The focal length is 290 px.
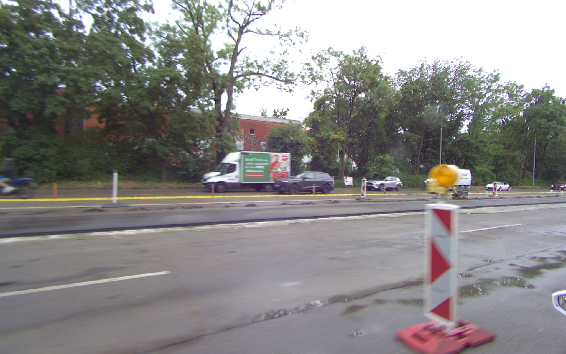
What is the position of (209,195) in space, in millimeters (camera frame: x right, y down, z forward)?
(-4219, 879, 16260)

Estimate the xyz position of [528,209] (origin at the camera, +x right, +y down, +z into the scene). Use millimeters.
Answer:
(12410, 1471, 14797)

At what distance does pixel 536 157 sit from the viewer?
63279mm

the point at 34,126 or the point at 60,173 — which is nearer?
the point at 34,126

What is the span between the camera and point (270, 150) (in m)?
22.2

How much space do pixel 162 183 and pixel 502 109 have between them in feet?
153

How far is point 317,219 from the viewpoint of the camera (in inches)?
397

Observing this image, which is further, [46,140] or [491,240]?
[46,140]

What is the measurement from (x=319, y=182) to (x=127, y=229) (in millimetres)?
14531

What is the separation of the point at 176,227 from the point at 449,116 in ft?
166

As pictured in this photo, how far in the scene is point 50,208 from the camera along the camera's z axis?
9403mm

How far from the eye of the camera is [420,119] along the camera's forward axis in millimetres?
35090

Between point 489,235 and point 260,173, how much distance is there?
1600 centimetres

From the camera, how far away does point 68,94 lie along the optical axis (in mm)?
17301

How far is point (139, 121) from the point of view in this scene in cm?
2545

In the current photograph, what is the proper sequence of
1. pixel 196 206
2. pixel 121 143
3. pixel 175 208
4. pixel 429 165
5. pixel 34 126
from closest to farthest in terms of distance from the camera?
pixel 175 208 → pixel 196 206 → pixel 34 126 → pixel 121 143 → pixel 429 165

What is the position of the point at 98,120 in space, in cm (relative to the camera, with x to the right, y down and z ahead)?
(-1536, -466, 2383)

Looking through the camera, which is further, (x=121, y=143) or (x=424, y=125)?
(x=424, y=125)

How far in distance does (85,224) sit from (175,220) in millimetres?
2152

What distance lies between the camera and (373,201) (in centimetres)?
1560

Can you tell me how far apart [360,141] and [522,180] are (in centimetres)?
4049

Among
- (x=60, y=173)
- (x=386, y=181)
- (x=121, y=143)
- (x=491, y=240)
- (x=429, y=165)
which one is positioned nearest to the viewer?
(x=491, y=240)

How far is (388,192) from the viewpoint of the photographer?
2382cm
